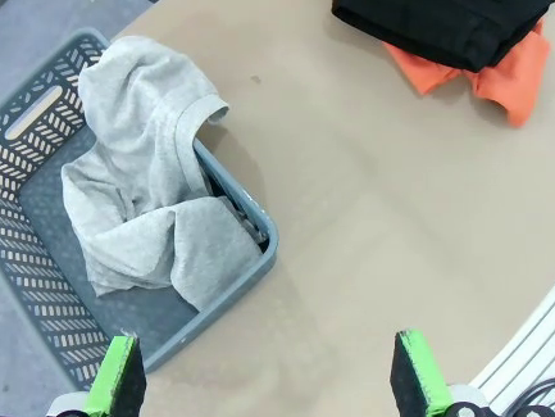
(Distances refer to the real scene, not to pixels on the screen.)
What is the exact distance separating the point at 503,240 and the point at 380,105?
7.96 inches

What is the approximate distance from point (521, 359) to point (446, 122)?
34.7 centimetres

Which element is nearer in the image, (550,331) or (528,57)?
(528,57)

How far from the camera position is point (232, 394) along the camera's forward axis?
1.492 feet

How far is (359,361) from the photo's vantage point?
451 mm

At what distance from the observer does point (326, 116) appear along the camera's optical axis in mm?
508

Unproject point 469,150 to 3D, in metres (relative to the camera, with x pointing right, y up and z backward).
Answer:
(0.215, 0.063, -0.485)

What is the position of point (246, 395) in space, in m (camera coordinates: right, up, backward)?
(-0.030, -0.193, -0.453)

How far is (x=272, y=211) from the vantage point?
49.2 centimetres

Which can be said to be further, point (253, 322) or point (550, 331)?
point (550, 331)

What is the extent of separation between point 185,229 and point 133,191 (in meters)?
0.133

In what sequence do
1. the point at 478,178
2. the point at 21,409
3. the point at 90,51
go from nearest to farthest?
the point at 90,51
the point at 478,178
the point at 21,409

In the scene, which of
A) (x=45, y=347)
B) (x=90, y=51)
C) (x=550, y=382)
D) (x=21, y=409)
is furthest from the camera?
(x=21, y=409)

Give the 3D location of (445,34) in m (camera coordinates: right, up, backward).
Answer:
(0.173, 0.176, -0.429)

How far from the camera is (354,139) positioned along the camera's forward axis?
19.67 inches

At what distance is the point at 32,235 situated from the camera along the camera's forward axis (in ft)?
1.603

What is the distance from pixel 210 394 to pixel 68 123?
349mm

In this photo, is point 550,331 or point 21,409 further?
point 21,409

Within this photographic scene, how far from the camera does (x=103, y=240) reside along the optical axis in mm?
379

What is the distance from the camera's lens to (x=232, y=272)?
427 millimetres

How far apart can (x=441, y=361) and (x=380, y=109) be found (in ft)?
0.918

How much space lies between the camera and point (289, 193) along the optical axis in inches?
19.45

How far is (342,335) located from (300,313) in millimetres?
49
